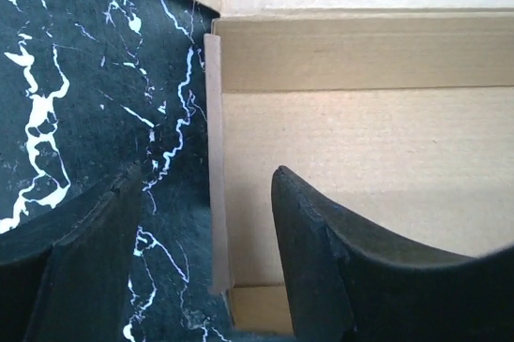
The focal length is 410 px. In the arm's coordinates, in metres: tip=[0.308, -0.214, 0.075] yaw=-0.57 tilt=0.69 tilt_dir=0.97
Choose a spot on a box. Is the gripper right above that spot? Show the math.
Box: pixel (482, 19)
Going straight down, the gripper lands at: (203, 140)
Offset right in the picture ≈ 0.102 m
Offset up in the picture ≈ 0.056 m
Picture right, in the arm's axes = (cos(yaw), sin(yaw)) = (cos(-0.57), sin(-0.57)) = (0.842, -0.540)
Picture up, in the arm's axes = (-sin(yaw), cos(yaw)) = (0.540, 0.842)
Move = offset right · picture right + offset up · picture up = 0.102 · (0.842, -0.540) + 0.056 · (0.540, 0.842) = (0.116, -0.008) m
Goal = tip + move = (0.308, -0.214) + (0.116, -0.008) = (0.424, -0.222) m
Length of the move = √(0.116² + (-0.008)²) = 0.116 m
Lined up (within 0.02 m)? 0.116 ≥ 0.02, so no
